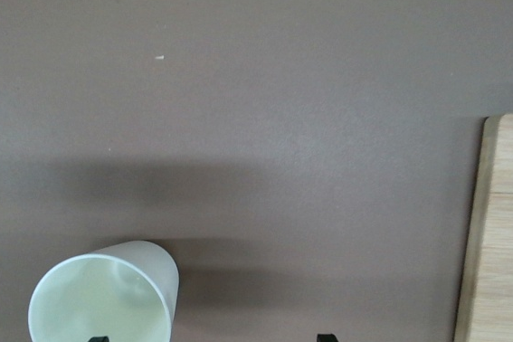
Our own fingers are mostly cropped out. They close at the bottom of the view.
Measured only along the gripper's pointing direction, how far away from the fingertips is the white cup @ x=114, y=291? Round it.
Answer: Roughly 4 in ahead of the tips.
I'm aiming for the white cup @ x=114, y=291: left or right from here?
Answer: My answer: left.
